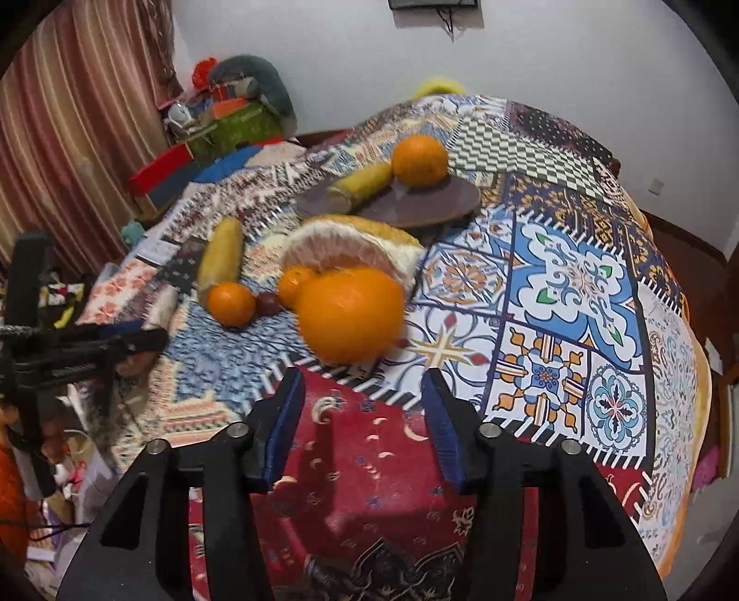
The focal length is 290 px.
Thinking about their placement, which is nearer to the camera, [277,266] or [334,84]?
[277,266]

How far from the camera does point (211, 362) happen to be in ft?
0.590

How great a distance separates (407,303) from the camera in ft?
0.638

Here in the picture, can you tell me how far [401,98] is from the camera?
116.3 centimetres

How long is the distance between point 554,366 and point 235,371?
0.200m

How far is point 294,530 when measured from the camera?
98mm

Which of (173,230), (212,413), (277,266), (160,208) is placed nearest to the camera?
(212,413)

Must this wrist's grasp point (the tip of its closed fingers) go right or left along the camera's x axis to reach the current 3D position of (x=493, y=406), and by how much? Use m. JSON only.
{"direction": "right", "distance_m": 0.069}

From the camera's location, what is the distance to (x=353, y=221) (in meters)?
0.195

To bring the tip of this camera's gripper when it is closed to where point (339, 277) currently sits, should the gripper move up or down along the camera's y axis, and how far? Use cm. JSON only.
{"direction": "up", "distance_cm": 5.3}

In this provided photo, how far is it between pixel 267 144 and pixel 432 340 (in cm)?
113.6

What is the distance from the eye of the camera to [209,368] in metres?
0.175

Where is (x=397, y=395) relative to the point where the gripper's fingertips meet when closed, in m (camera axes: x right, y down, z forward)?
(0.019, 0.011, 0.021)

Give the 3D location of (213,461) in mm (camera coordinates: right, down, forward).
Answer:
(-40, 41, 61)

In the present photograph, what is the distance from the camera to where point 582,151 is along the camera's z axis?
36.5cm

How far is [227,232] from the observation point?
25.1cm

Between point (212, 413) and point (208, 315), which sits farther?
point (208, 315)

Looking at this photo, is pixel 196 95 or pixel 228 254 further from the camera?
pixel 196 95

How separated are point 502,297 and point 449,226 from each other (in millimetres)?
88

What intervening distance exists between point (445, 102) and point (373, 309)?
21.73 inches

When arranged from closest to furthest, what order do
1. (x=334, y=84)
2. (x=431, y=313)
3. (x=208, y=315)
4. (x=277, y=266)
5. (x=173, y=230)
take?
(x=431, y=313) < (x=208, y=315) < (x=277, y=266) < (x=173, y=230) < (x=334, y=84)

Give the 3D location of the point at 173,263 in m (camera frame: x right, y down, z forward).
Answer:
(-0.216, -0.050, 0.276)

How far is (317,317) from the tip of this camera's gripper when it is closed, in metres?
0.042

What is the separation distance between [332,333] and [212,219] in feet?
0.942

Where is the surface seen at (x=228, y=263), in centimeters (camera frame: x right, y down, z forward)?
(-11.4, -3.8, 22.7)

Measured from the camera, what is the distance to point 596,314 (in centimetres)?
16.2

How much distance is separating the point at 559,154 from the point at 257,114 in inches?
62.60
